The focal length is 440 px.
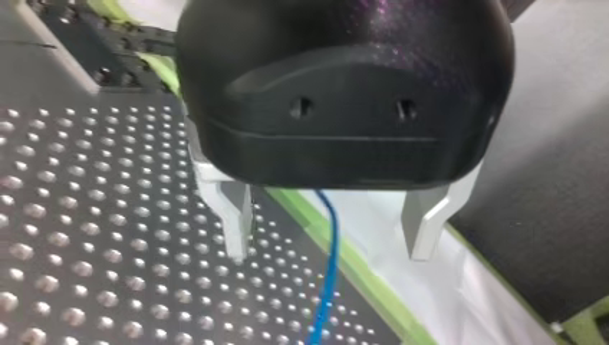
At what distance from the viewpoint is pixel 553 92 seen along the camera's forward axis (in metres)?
0.68

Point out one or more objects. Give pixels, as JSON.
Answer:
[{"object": "blue cable", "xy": [326, 281]}]

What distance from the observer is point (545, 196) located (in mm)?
741

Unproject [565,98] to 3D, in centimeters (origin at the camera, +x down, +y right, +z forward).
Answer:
(-13.6, 39.7, 68.0)

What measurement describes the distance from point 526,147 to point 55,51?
674mm

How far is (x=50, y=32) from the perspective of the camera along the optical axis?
33.0 cm

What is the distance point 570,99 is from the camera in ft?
2.23

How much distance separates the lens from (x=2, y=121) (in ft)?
0.82

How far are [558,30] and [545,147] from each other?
0.18 meters

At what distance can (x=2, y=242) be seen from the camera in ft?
0.68

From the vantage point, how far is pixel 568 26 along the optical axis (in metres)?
0.64

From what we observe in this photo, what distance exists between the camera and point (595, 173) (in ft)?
2.33

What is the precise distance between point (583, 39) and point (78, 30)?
0.66 meters

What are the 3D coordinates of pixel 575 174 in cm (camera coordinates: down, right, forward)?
(-1.9, 43.6, 71.8)
